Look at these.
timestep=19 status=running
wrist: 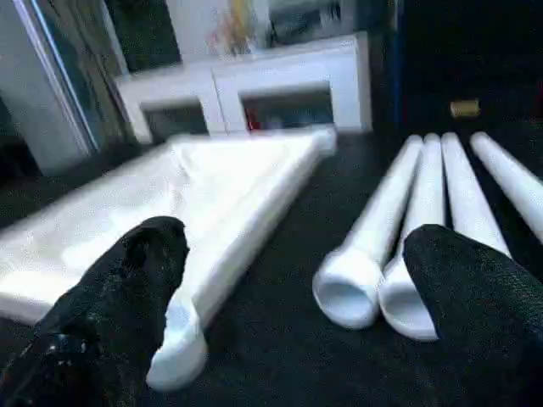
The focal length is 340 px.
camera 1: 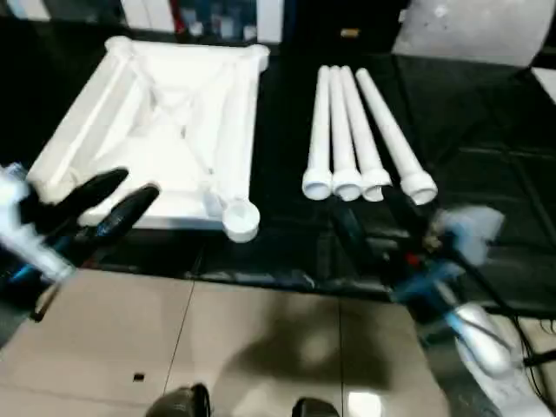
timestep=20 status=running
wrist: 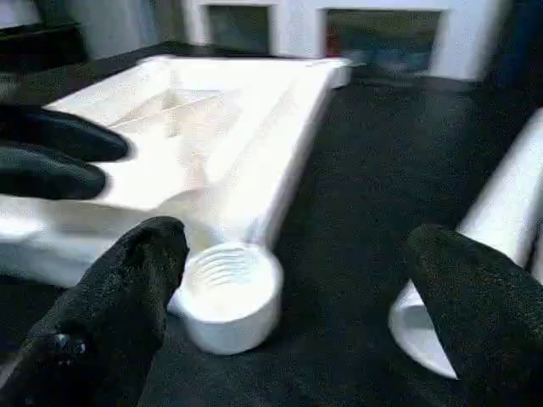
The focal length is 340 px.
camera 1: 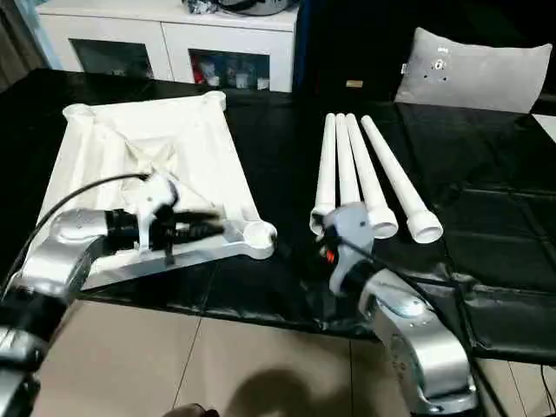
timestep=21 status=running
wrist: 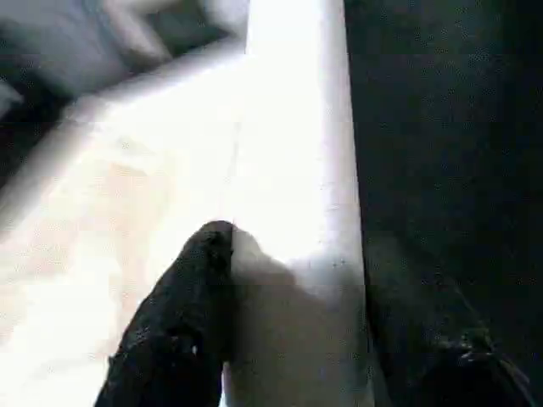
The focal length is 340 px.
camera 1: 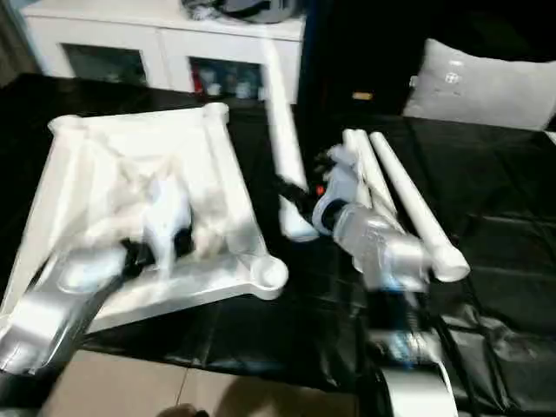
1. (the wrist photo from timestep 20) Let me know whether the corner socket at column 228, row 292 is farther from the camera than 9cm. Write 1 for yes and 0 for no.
1
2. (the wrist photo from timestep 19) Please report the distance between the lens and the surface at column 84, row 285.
6.8cm
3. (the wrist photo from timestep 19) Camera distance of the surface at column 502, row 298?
6.4cm
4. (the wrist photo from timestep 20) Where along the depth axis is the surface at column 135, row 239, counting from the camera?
8.1cm
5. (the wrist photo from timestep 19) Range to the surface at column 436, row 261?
8.2cm
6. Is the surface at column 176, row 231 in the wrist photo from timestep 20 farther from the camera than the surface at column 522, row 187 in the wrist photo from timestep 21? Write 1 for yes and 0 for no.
0
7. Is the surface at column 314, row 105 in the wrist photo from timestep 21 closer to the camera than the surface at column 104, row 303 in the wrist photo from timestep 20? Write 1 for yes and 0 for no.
0
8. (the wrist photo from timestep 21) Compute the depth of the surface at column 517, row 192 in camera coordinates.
22.2cm
